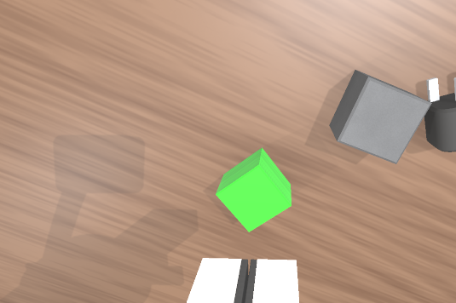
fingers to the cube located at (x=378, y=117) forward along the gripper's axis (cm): 11.2
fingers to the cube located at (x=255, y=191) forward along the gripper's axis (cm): 11.9
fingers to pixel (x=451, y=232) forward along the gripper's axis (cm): 15.9
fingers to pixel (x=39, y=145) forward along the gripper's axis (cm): 15.9
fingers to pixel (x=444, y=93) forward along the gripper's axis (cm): 15.6
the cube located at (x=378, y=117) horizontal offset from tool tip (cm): right by 7.2
